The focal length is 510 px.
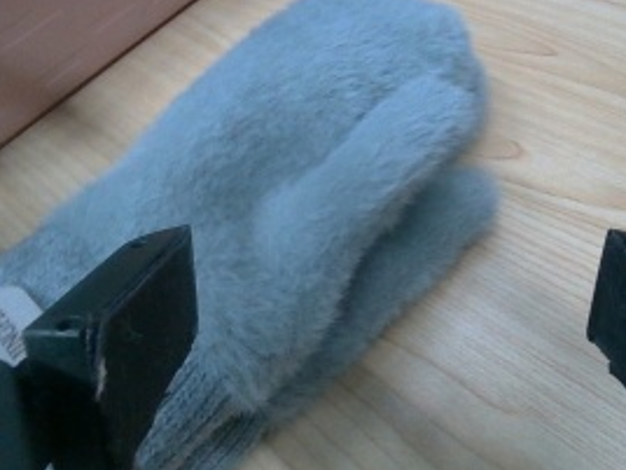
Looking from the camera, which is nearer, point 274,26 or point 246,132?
point 246,132

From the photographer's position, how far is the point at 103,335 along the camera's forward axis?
67 millimetres

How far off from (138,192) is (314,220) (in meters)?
0.057

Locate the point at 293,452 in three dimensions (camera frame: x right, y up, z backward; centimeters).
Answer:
(-0.6, -6.8, -16.0)

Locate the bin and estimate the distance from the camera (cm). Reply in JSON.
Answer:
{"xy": [24, 43], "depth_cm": 24.8}

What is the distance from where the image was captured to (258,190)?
16.3cm

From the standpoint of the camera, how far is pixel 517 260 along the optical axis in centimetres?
18.0

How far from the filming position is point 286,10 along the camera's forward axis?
7.58 inches

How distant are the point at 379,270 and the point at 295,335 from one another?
3.7 cm

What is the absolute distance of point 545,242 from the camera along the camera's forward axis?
0.182 meters

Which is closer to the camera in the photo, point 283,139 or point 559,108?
point 283,139

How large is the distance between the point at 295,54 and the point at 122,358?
0.427 ft

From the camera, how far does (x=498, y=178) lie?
0.660 feet

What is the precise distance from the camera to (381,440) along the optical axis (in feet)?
0.513

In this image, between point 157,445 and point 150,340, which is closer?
point 150,340

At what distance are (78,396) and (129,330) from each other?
0.42 inches

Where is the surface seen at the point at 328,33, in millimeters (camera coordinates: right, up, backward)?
(5, 70, -177)

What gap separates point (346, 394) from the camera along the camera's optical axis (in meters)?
0.166
